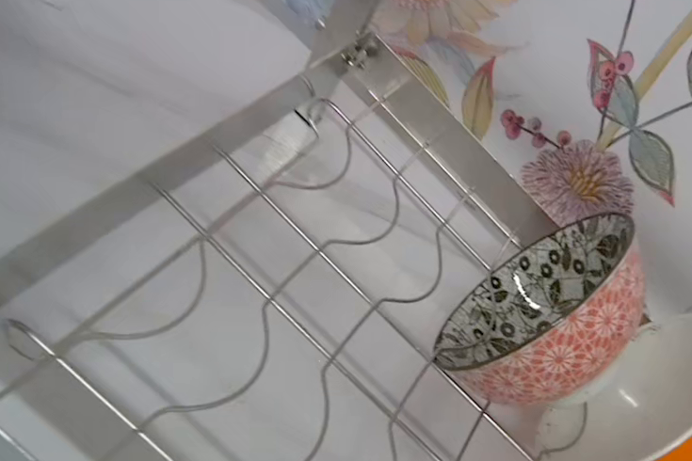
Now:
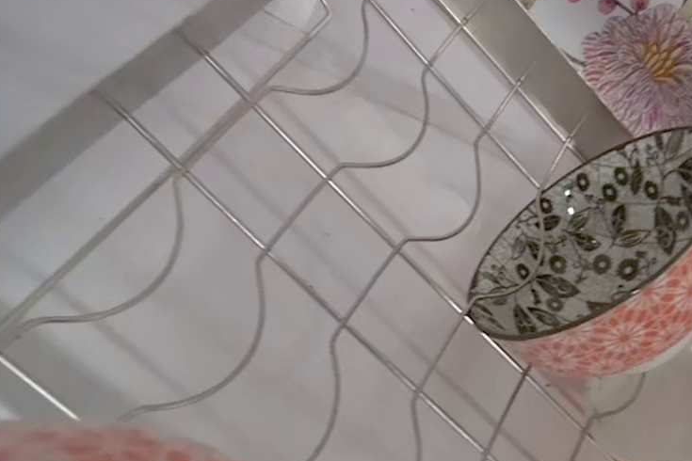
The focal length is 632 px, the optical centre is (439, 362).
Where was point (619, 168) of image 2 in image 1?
[553, 251]
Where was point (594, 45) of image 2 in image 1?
[531, 172]
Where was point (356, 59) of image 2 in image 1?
[340, 168]
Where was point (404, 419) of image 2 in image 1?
[379, 452]
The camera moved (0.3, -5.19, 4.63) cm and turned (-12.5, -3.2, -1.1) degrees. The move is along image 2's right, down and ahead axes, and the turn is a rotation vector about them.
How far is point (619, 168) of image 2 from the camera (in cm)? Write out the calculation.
Match in image 1: (553, 251)
Lens distortion: small, but non-square pixels can throw off triangulation
Estimated depth ~ 29.5 cm
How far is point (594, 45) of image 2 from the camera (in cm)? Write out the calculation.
Match in image 1: (531, 172)
Lens distortion: small, but non-square pixels can throw off triangulation
Estimated depth ~ 39.2 cm
